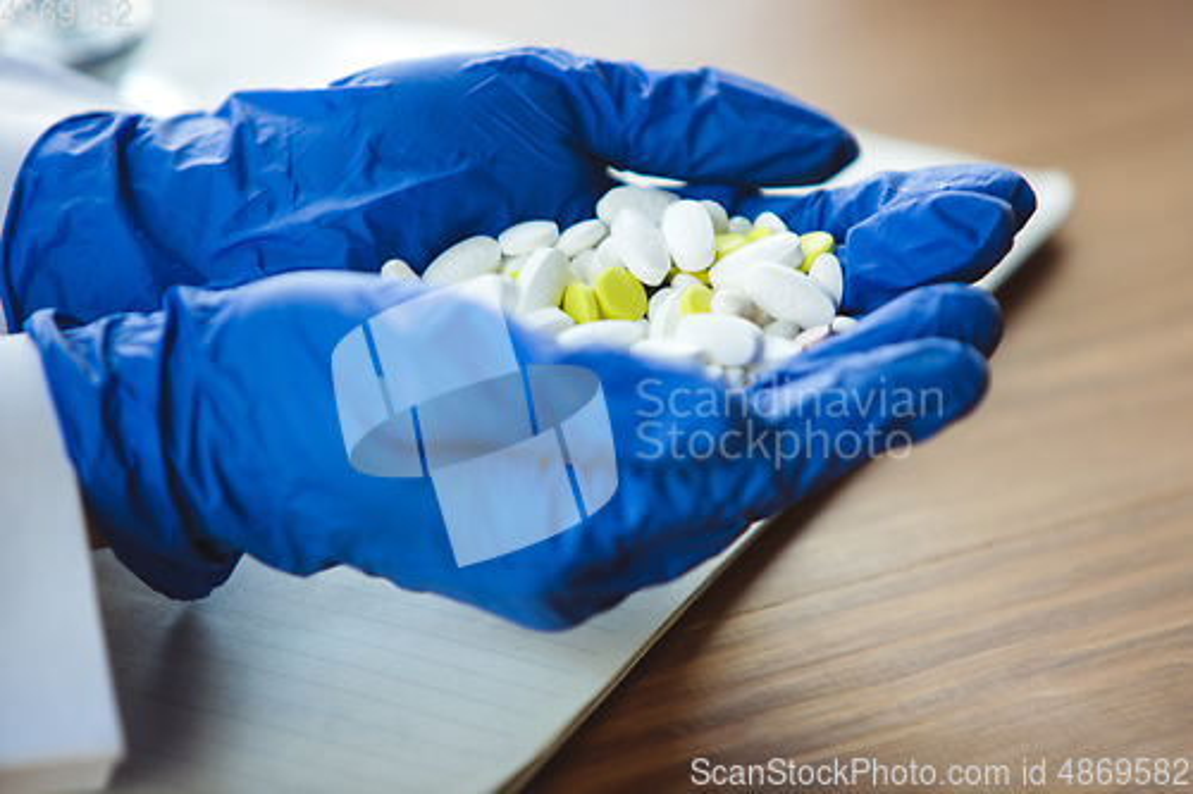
Along the camera's viewing axis, the glove cuff at pixel <127, 449> is 292 mm out.
Ranking the blue protective glove at pixel <292, 489> and pixel <1127, 511> by depth, the farther comes out as pixel <1127, 511>.
The distance between the lens and the white pill at pixel <788, 294> is 314 mm.
Along the viewing axis, the pile of pill at pixel <659, 282> lies beyond pixel <879, 430> by 67 mm.
The range from the camera to pixel <798, 673> is 311 mm.
Along the camera's viewing axis, pixel <907, 602> is 324 mm out.
Straight-line distance, the pile of pill at pixel <659, 282> to the white pill at pixel <788, 294>: 37 mm.
